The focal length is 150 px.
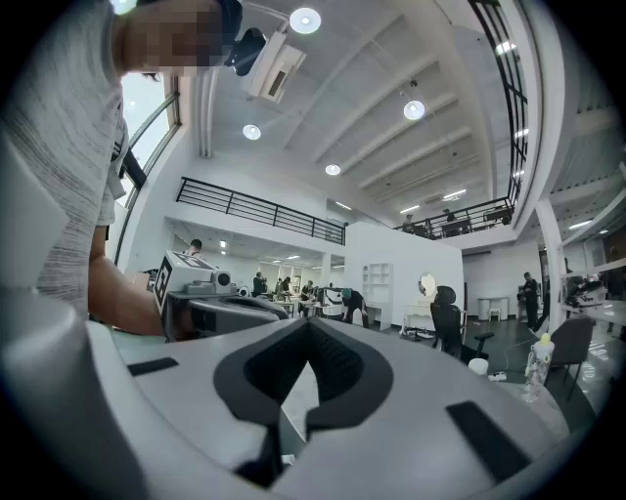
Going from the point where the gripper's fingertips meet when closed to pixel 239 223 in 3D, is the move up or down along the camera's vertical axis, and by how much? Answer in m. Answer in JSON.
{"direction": "up", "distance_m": 0.789}

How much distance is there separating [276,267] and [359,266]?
14.830 feet

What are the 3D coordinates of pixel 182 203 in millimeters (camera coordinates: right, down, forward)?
(-3758, -1271, 3401)

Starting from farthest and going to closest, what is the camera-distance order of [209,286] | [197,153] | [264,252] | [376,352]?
[264,252], [197,153], [209,286], [376,352]

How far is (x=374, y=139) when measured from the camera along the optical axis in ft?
15.127

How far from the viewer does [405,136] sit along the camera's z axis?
164.44 inches

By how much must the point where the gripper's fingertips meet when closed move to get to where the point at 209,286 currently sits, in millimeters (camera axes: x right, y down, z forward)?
(-132, 1, 69)

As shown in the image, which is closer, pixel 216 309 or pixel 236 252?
pixel 216 309

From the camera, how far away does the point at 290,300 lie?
4.956 meters

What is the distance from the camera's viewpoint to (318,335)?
9.4cm

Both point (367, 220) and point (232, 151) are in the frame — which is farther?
point (367, 220)

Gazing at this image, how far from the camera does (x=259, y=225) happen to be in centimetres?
452.3

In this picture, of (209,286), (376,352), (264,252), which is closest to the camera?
(376,352)

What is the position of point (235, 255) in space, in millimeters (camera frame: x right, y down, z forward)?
(-3956, 419, 7144)

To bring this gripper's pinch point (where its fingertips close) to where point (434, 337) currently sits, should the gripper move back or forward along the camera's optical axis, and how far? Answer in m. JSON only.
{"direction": "forward", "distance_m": 2.413}

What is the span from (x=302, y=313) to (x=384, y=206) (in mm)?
7370

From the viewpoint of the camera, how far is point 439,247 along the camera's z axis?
3166 millimetres

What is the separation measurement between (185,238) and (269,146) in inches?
189.15

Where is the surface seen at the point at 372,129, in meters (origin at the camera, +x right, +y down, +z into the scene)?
(2.151, -4.222, 4.252)

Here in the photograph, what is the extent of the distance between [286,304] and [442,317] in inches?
164.77

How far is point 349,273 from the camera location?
5437 mm

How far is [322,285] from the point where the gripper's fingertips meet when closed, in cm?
566.0

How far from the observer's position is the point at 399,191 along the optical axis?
21.565 feet

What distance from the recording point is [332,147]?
17.290 ft

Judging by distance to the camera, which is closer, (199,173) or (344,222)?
(199,173)

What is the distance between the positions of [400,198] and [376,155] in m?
3.066

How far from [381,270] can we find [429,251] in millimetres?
1507
